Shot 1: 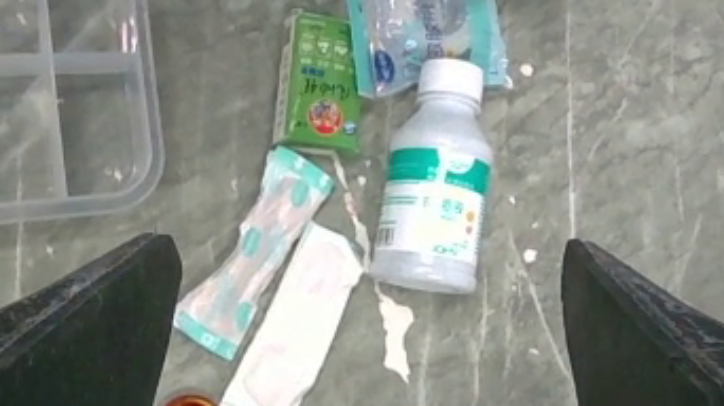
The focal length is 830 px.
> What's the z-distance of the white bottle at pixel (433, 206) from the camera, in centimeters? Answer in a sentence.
By my estimate, the white bottle at pixel (433, 206) is 34.2 centimeters from the camera.
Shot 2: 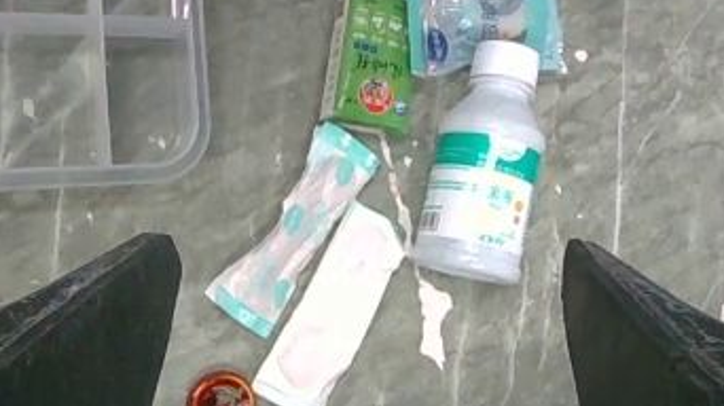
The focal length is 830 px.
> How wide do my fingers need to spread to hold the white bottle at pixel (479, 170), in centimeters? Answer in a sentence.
The breadth of the white bottle at pixel (479, 170) is about 4.5 centimeters.
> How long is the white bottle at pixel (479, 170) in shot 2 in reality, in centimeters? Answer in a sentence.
A ruler laid along the white bottle at pixel (479, 170) in shot 2 would read about 10.3 centimeters.
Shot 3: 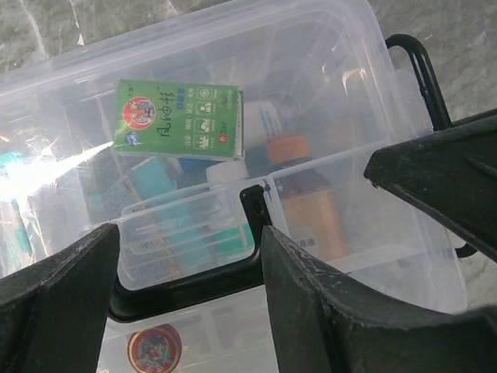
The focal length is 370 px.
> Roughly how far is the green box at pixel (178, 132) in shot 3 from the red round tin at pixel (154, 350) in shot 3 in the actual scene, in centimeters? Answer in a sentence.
The green box at pixel (178, 132) in shot 3 and the red round tin at pixel (154, 350) in shot 3 sit about 9.9 centimeters from each other.
